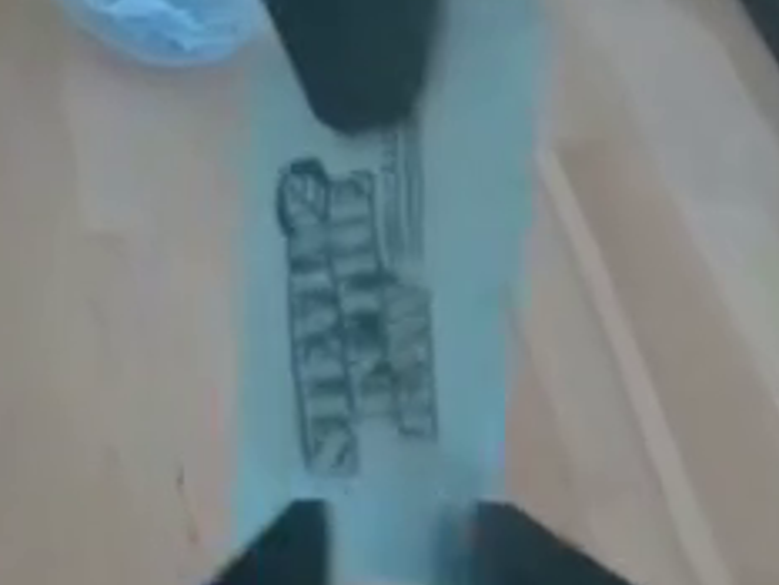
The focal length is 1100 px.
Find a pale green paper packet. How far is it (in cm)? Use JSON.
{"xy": [392, 212], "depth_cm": 11.3}
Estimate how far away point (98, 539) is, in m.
0.283
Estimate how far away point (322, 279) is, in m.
0.117
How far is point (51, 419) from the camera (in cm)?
29.7
